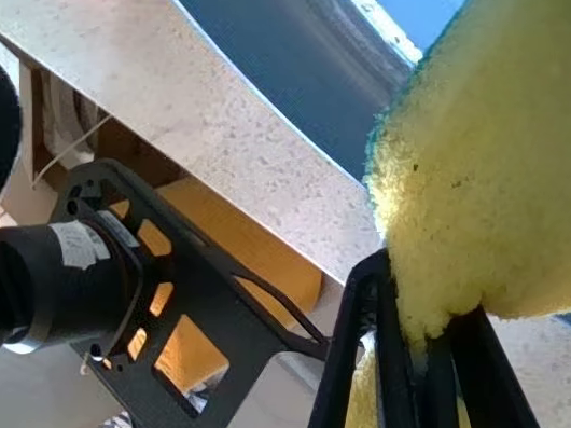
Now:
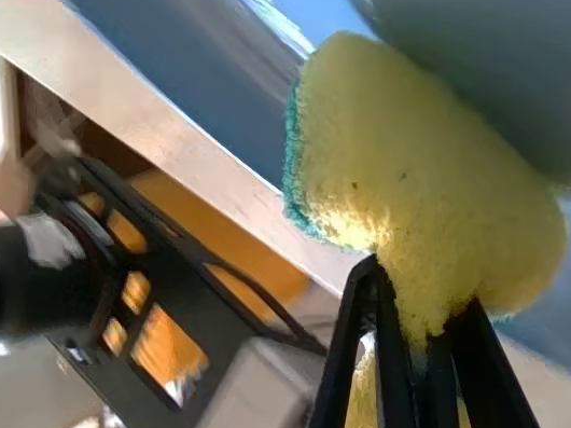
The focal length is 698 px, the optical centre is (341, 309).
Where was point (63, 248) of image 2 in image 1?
[94, 254]
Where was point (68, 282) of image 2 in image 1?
[99, 288]
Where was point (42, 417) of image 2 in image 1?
[45, 427]
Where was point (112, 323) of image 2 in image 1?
[137, 331]
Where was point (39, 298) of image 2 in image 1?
[69, 302]
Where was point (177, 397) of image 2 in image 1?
[197, 405]
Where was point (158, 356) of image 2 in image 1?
[180, 364]
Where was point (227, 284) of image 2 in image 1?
[254, 293]
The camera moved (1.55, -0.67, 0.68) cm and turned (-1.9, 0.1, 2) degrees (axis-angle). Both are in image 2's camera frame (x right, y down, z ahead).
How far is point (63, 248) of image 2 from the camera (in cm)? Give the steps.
Match in image 1: (94, 254)
Lens distortion: small
Without the rotation = (94, 254) rotated by (1.9, -0.1, -2) degrees = (90, 239)
Shift in x = 90 - 63 = 27 px
Pixels from centre = 90 - 341 = -251 px
Depth = (focal length * move right - pixels from centre * move ahead) / shift = (698 * 1.55 - (-251) * 0.68) / 27 = (1081.9 - (-170.68)) / 27 = 1252.58 / 27 = 46.4 cm
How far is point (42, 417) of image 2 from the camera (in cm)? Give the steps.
Match in image 1: (45, 427)
Lens distortion: small
Without the rotation = (45, 427) rotated by (1.9, -0.1, -2) degrees = (49, 414)
Shift in x = 49 - 42 = 7 px, too small to triangulate
Estimated depth: about 166.1 cm
